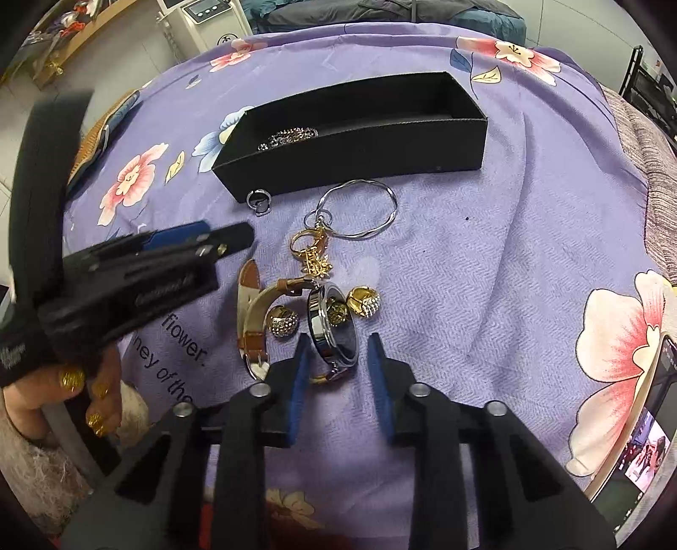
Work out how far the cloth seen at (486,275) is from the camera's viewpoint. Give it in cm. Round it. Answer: Maybe 12 centimeters.
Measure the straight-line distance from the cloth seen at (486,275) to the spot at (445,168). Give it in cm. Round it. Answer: It comes to 8 centimeters.
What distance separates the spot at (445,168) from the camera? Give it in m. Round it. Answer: About 0.16 meters from the camera.
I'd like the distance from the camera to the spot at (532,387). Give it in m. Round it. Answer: It's about 0.09 meters away.
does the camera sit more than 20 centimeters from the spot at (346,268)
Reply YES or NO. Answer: NO
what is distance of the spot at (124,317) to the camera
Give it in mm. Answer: It's about 67 millimeters away.
